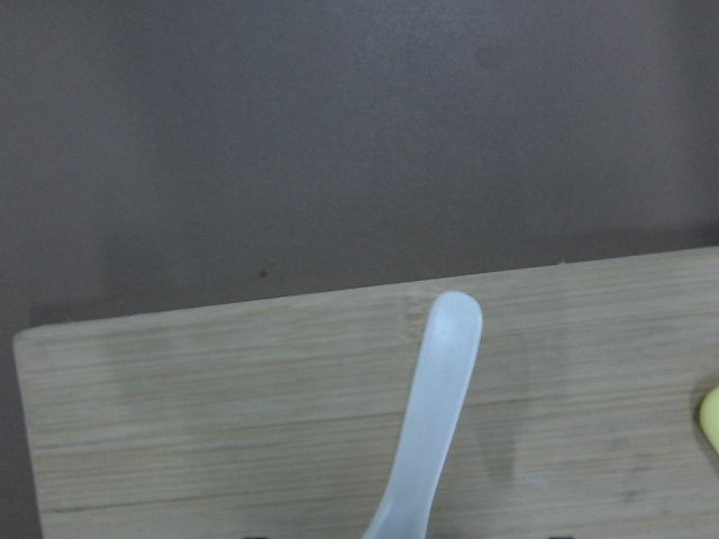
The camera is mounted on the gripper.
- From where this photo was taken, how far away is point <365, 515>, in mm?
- ~176 mm.
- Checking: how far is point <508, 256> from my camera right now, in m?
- ~0.185 m.
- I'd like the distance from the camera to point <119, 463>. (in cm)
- ~17.9 cm.
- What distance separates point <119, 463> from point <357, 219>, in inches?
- ~4.7 in.
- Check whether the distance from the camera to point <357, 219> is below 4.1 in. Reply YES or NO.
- NO.
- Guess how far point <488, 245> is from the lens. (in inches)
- ~7.3 in.
